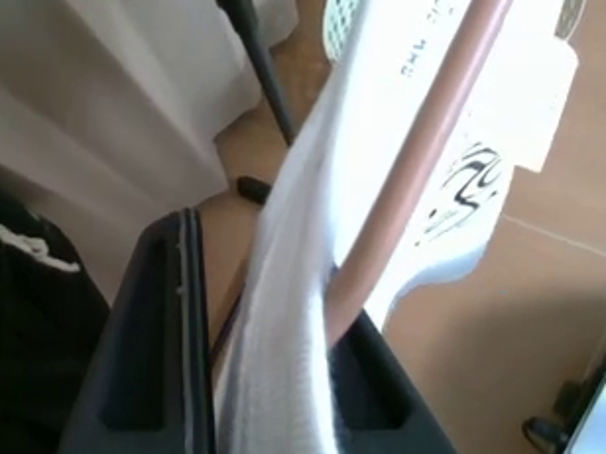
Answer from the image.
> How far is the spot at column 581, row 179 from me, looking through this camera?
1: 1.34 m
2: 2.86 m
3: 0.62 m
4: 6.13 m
1
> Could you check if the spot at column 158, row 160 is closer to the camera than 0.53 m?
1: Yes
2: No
2
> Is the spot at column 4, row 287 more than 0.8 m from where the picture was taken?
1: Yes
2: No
2
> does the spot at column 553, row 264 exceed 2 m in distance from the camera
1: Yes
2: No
2
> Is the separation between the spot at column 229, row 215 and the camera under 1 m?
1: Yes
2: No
2
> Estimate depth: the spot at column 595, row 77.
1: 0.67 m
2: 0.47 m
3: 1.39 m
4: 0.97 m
3
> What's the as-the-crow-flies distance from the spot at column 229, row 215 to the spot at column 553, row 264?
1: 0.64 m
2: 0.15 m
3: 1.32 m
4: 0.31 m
1
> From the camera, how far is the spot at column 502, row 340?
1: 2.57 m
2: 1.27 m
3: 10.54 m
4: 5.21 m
2
